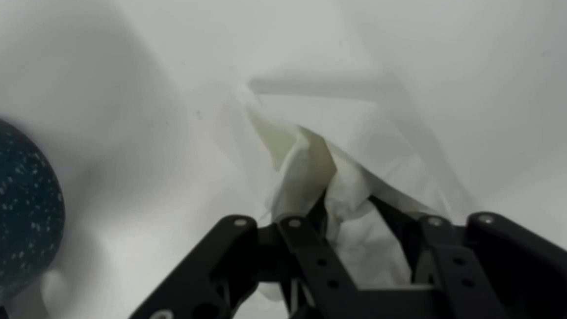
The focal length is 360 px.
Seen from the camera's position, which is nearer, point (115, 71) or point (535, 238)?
point (535, 238)

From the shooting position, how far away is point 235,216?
0.132m

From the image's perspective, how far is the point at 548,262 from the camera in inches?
4.12

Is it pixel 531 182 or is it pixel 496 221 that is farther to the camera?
pixel 531 182

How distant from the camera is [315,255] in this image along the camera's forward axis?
0.101 m

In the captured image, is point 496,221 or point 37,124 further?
point 37,124

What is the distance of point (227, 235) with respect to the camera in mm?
118

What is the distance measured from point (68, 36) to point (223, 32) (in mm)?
71

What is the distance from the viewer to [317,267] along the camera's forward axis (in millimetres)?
96

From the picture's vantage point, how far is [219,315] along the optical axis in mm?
98

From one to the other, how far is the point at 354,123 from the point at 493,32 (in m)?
0.068

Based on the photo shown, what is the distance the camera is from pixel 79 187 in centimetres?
17.4

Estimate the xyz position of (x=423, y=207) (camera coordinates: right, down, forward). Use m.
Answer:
(0.057, 0.020, 0.149)

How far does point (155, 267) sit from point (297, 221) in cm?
9.2

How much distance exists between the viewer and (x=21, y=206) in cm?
14.5

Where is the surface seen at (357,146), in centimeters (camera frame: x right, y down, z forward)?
(3.3, -0.6, 16.0)

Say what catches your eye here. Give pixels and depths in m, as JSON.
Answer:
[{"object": "white crumpled napkin", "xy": [305, 167], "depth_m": 0.163}, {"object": "dark speckled mug", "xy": [7, 209], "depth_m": 0.138}]

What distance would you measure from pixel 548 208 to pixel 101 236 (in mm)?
211
